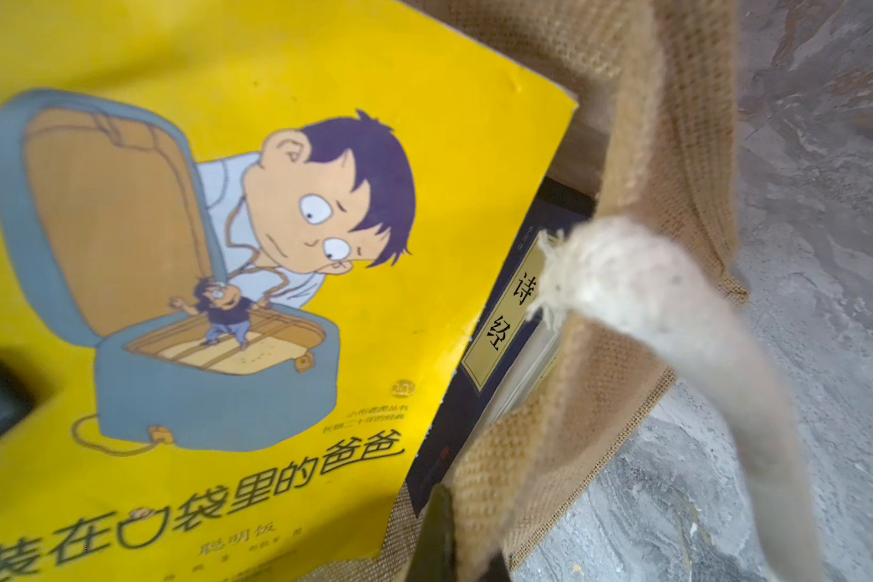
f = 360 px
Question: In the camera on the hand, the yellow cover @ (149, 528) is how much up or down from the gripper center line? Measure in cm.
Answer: down by 1.4

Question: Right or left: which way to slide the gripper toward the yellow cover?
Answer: left

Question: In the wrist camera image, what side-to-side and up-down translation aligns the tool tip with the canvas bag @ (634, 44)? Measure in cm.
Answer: right by 3.1; up by 9.7

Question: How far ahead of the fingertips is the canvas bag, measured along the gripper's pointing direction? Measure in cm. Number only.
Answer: 1.5

